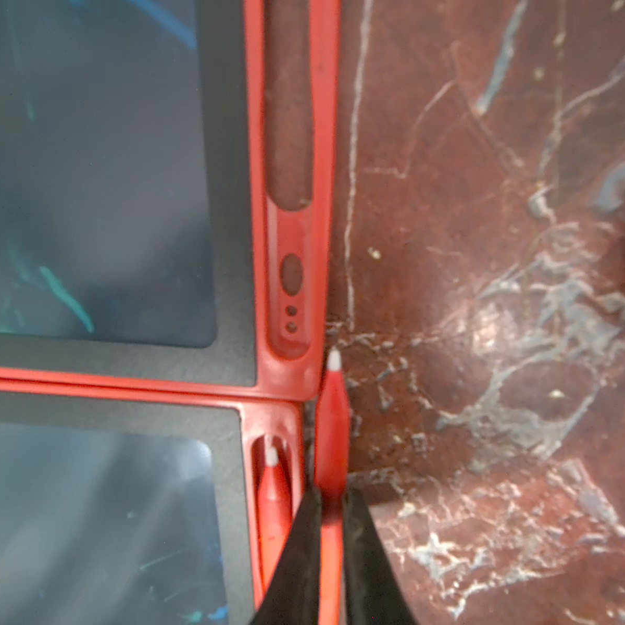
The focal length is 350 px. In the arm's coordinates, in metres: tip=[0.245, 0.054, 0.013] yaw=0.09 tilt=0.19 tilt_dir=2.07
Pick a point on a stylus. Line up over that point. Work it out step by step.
Stylus: pixel (274, 489)
Going straight down, the gripper lands at: (332, 507)
Error right in the image: about -0.016 m
Error up in the image: about 0.004 m
Image right, in the arm's axes = (cos(yaw), sin(yaw)) = (cos(0.09), sin(0.09)) = (0.996, 0.090)
Image up, in the arm's axes = (-sin(yaw), cos(yaw)) = (-0.090, 0.996)
Move = error right * image right + error up * image up = -0.016 * (0.996, 0.090) + 0.004 * (-0.090, 0.996) = (-0.016, 0.003) m
Goal = tip + move = (0.245, 0.054) + (-0.016, 0.003) = (0.229, 0.057) m
Length of the move = sqrt((-0.016)^2 + 0.003^2) = 0.016 m
Lined up to begin with (within 0.02 m)? 0.016 < 0.02, so yes
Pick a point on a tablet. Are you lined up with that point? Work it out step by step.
Tablet: pixel (59, 217)
Going straight down, the gripper lands at: (332, 507)
Error right in the image: about -0.060 m
Error up in the image: about 0.071 m
Image right, in the arm's axes = (cos(yaw), sin(yaw)) = (cos(0.09), sin(0.09)) = (0.996, 0.090)
Image up, in the arm's axes = (-sin(yaw), cos(yaw)) = (-0.090, 0.996)
Move = error right * image right + error up * image up = -0.060 * (0.996, 0.090) + 0.071 * (-0.090, 0.996) = (-0.066, 0.065) m
Goal = tip + move = (0.245, 0.054) + (-0.066, 0.065) = (0.179, 0.119) m
Length of the move = sqrt((-0.066)^2 + 0.065^2) = 0.093 m
Lined up (within 0.02 m)? 0.093 >= 0.02, so no
